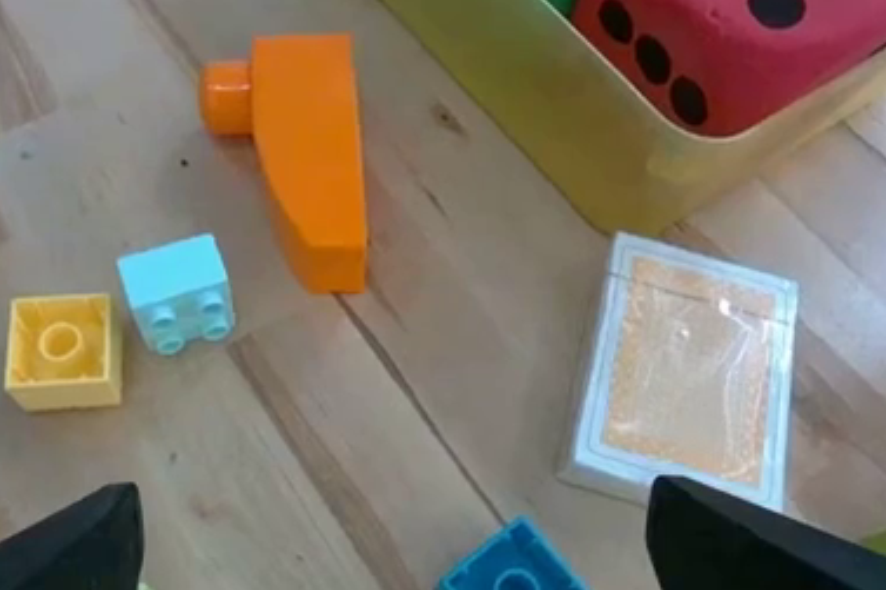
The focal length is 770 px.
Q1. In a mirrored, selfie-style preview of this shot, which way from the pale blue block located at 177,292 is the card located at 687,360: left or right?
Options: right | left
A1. left

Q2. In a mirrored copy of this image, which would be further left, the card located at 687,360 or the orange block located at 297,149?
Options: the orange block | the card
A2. the card

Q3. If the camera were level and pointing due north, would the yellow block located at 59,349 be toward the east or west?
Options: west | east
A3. west

